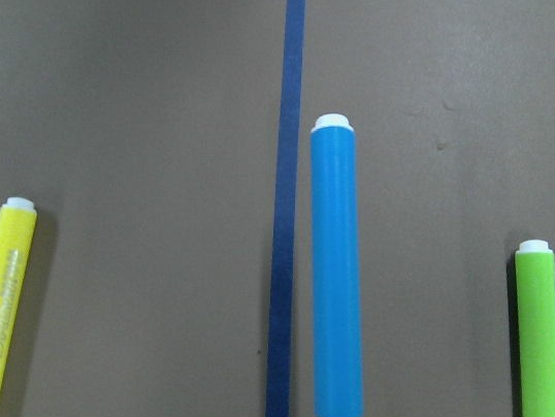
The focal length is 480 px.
Q1. whether the spot at pixel (419, 353) is farther from the viewer than the spot at pixel (119, 125)
A1. no

Q2. Need depth of the spot at pixel (58, 191) from the camera. Use cm. Round it.
A2. 24 centimeters

Q3. Tell me the distance from the viewpoint to the spot at pixel (198, 364). Use cm. Round it.
A3. 22 centimeters

Q4. Does the spot at pixel (553, 295) sit beyond the 9 centimeters mark from the camera?
A4. yes

Q5. the spot at pixel (281, 303) or the spot at pixel (98, 95) nearer to camera
A5. the spot at pixel (281, 303)

